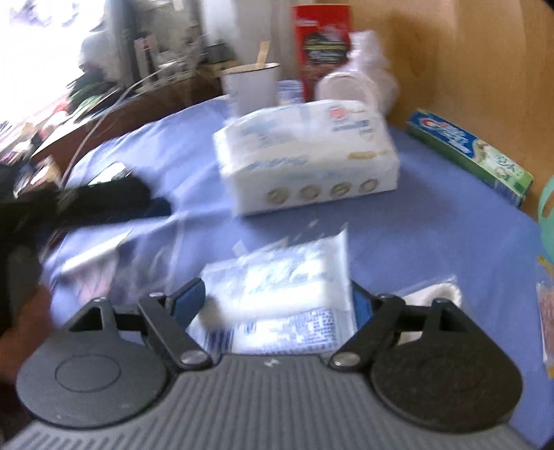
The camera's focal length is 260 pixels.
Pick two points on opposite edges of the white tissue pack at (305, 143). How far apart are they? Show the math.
True span ≈ 8.3 cm
Endpoints: (299, 104), (315, 202)
Apparent span = √((315 - 299)² + (202 - 104)²) = 99 px
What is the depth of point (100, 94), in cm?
70.5
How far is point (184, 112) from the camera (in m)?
0.464
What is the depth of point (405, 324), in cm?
7.8
